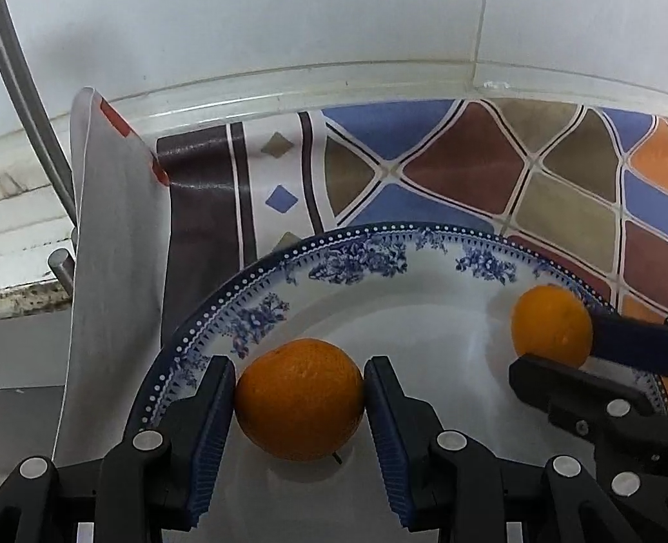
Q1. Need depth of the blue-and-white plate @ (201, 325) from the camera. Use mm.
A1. 145 millimetres

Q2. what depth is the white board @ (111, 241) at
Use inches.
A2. 5.1 inches

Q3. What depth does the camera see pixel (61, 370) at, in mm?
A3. 161 millimetres

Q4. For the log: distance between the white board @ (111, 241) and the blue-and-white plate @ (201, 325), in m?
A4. 0.047 metres

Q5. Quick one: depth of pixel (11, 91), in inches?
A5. 3.3 inches

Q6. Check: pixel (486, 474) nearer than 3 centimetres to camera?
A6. no

